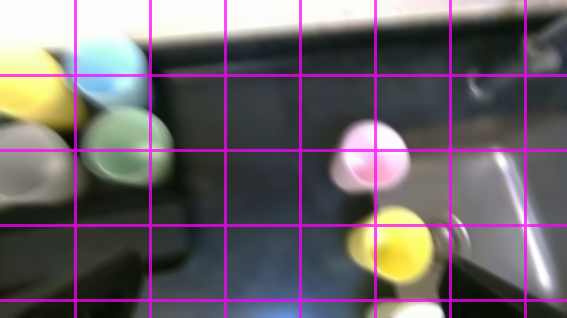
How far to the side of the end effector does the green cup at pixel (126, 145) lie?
left: 174mm

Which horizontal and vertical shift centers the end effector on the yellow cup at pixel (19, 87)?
left: 278mm / up: 12mm

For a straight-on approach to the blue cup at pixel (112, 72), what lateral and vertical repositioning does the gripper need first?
left: 199mm / up: 21mm

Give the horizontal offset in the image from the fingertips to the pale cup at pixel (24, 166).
left: 270mm

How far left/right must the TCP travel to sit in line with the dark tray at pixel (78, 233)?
left: 243mm

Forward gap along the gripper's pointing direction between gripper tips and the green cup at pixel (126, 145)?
around 233mm

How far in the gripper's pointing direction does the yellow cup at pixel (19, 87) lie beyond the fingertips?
around 239mm

